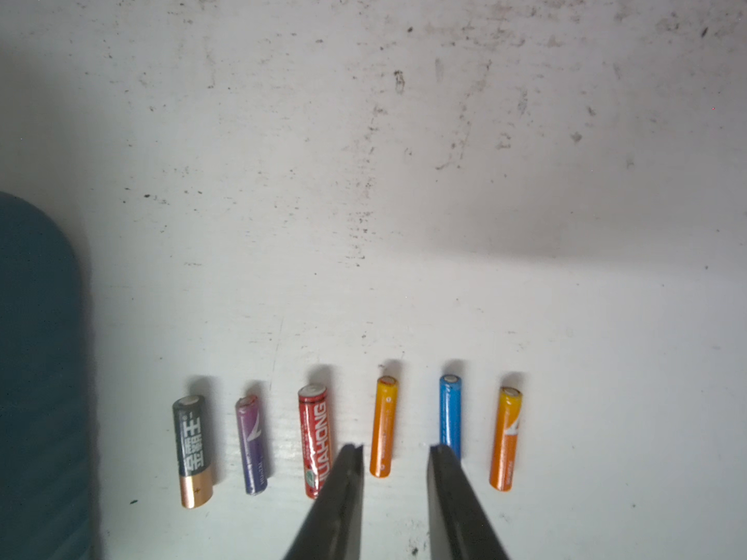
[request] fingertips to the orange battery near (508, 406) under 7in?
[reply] yep
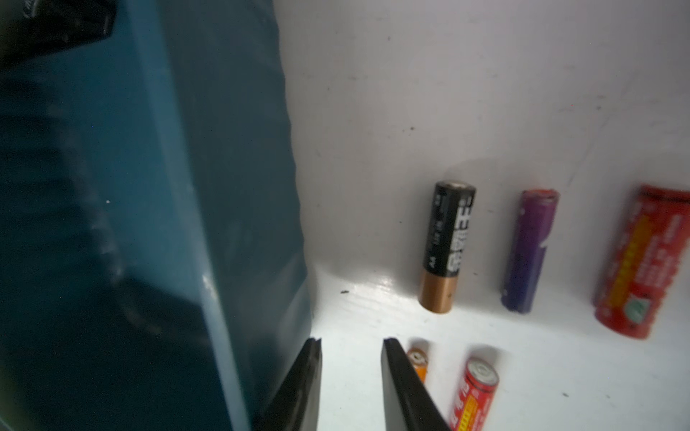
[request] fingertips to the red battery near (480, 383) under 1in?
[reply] nope
